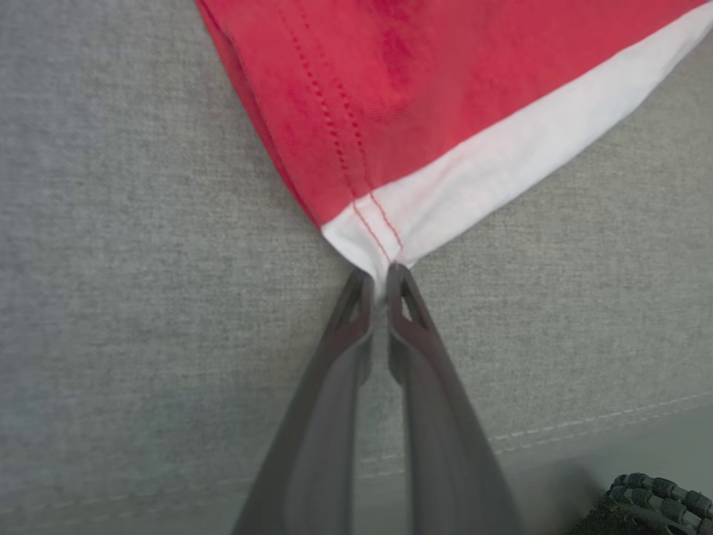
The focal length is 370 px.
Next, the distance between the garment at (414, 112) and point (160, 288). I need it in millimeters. About 83 mm, straight-line.
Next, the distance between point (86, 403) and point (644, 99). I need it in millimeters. About 209 mm, straight-line.
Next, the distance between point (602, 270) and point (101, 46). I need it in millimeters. About 166 mm, straight-line.
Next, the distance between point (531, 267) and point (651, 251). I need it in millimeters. About 55 mm, straight-line.
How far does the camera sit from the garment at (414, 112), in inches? 4.1 in, roughly.
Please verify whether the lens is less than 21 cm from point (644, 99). yes
